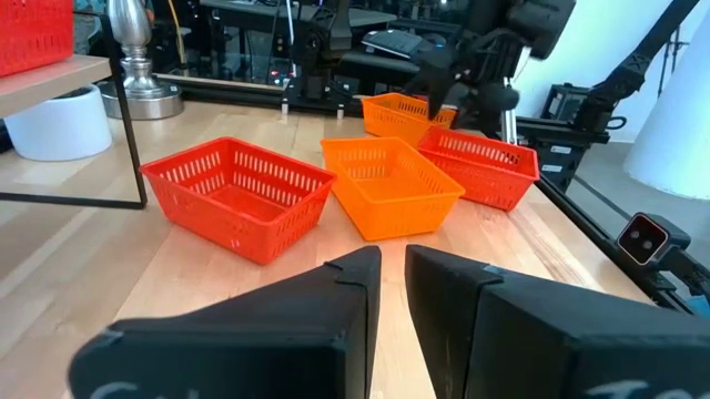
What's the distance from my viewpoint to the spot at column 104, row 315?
around 25.4 cm
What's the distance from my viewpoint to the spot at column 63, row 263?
around 29.2 cm
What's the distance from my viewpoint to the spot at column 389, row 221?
around 36.5 cm
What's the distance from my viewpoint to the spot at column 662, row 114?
around 337.5 cm
